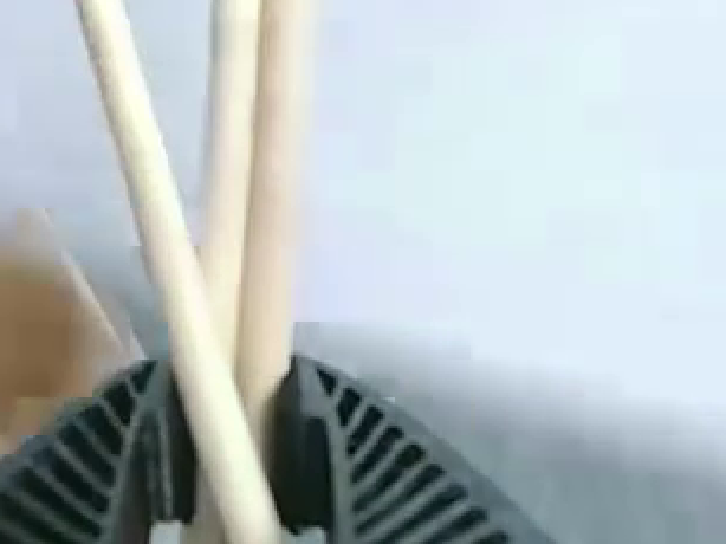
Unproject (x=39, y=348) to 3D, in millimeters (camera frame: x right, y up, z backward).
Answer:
(-68, -16, -224)

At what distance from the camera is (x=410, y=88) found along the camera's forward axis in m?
0.407

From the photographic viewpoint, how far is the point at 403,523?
99 mm

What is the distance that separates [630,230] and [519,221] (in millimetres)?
42

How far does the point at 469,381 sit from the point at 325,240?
86mm

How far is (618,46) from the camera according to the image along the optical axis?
377mm

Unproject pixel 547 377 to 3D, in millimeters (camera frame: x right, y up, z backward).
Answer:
(79, -45, -471)

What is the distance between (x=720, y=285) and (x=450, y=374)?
0.378ft

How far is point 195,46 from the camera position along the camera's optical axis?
414 millimetres

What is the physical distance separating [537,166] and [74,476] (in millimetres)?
331

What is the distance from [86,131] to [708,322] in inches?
10.62

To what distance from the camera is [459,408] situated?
450mm

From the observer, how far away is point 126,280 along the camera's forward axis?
0.478 m

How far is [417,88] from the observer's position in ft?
1.331

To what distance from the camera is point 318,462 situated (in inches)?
4.48

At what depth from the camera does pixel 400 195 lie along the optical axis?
0.436 m

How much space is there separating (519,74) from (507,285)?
9.6 centimetres

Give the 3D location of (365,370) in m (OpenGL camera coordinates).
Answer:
(0.001, -0.041, -0.457)
